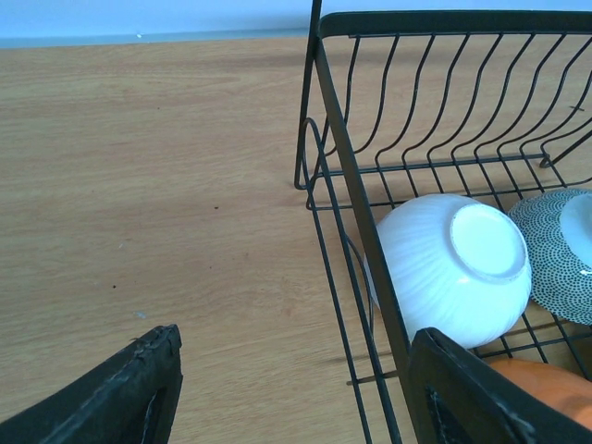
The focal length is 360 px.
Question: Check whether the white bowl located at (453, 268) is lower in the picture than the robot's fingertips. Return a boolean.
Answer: false

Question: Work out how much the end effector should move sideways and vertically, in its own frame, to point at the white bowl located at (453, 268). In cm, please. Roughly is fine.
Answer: 10 centimetres right, 5 centimetres down

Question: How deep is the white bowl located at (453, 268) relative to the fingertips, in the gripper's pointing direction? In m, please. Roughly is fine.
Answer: 0.12 metres

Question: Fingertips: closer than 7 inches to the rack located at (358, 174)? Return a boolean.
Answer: true

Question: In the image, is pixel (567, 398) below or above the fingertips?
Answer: below

